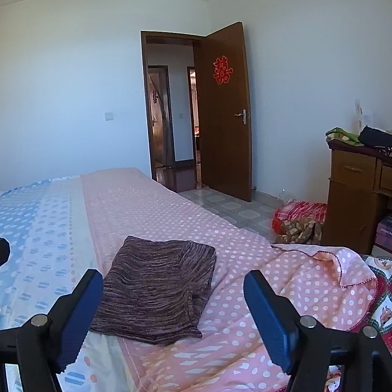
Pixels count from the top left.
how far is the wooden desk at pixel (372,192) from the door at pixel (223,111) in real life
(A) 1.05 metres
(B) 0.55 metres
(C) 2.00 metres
C

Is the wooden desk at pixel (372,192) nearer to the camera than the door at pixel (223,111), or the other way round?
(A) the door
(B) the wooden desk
B

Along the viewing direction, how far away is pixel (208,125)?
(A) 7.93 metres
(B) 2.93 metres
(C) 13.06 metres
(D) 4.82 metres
B

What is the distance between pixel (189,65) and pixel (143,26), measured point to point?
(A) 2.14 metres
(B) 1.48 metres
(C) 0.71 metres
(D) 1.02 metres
A

